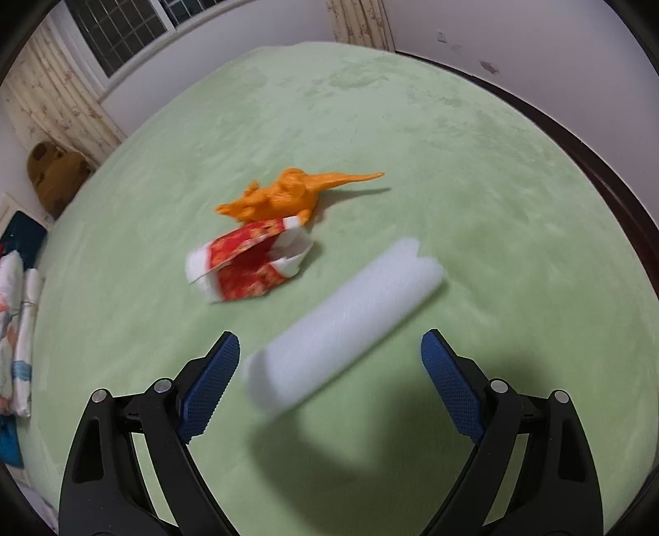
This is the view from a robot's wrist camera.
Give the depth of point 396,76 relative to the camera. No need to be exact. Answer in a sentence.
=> The camera depth at point 396,76 is 27 centimeters.
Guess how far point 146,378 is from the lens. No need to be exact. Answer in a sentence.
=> The distance between the lens and point 146,378 is 16 centimeters.
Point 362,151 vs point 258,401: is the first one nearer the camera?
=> No.
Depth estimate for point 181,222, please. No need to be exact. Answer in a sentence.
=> The camera's distance to point 181,222 comes out to 24 centimeters.
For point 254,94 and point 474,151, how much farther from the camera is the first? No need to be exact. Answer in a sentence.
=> The extra depth of point 254,94 over point 474,151 is 22 centimeters.
